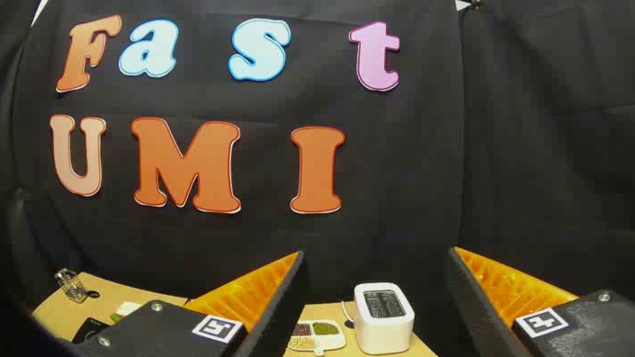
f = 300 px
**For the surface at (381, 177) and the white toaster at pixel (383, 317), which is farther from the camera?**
the surface at (381, 177)

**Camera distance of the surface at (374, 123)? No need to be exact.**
~92 centimetres

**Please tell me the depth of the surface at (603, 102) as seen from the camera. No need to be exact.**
~43 centimetres

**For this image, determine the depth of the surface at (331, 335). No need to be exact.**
~68 centimetres

